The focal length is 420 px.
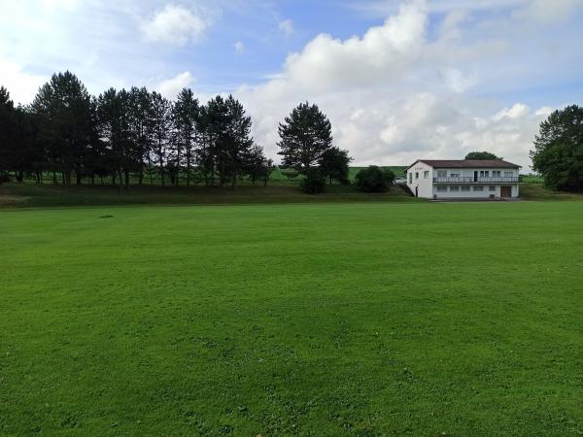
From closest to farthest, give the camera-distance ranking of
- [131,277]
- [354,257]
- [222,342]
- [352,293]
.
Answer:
[222,342] → [352,293] → [131,277] → [354,257]

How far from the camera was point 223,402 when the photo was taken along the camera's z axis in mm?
4504

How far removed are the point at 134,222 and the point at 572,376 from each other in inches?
992

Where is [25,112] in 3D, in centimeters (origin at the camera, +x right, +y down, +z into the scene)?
(-4712, -1886, 7362)

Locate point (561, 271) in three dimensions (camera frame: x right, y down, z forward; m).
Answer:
(6.91, 1.36, 10.65)

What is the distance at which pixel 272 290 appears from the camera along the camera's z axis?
889 centimetres

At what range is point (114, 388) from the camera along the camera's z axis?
476cm

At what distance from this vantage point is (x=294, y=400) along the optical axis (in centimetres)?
455

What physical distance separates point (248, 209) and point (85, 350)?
37749 mm

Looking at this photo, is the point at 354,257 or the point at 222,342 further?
the point at 354,257

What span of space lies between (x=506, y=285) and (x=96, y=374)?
8.29 m

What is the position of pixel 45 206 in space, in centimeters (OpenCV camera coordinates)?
(-3171, -156, 5347)

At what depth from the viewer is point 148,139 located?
7381 centimetres

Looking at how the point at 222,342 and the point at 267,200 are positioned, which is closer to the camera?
the point at 222,342

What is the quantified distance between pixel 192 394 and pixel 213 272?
631cm

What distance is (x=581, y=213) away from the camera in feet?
107

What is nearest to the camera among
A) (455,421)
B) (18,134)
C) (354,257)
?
(455,421)

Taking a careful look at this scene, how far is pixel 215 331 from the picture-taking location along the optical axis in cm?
649

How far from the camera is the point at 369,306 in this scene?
770 centimetres

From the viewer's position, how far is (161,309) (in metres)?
7.66

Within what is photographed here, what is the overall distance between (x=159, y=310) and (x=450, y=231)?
15.8 m

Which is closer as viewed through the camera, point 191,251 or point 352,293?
point 352,293

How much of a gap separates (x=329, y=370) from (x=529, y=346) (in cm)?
294
